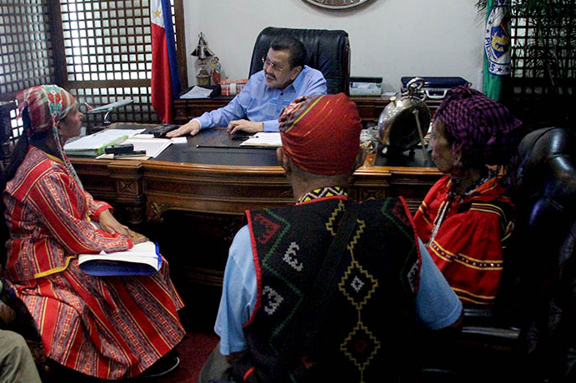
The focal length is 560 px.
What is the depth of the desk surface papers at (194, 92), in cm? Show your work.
Edges: (179, 96), (210, 95)
True size ~ 24.0 cm
Apparent size = sqrt((210 - 179)**2 + (96 - 95)**2) = 31 px
Depth = focal length * true size / apparent size = 560 * 24.0 / 31 = 433.5 cm
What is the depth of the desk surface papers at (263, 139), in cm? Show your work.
Edges: (240, 144), (281, 144)
True size ~ 19.8 cm
Apparent size = 281 - 240 = 41 px
Depth = focal length * true size / apparent size = 560 * 19.8 / 41 = 270.4 cm
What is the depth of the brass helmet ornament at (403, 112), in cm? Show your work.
Edges: (411, 79), (411, 154)
True size ~ 30.7 cm
Apparent size = 154 - 79 = 75 px
Depth = focal length * true size / apparent size = 560 * 30.7 / 75 = 229.2 cm
